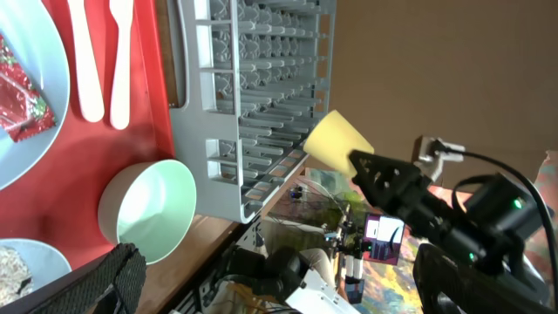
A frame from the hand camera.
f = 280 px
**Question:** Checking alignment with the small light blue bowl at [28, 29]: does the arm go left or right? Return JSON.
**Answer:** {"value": "left"}

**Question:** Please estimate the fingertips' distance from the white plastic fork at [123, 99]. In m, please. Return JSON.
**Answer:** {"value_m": 0.273}

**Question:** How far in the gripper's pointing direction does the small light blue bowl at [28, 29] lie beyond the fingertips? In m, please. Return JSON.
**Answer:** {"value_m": 0.158}

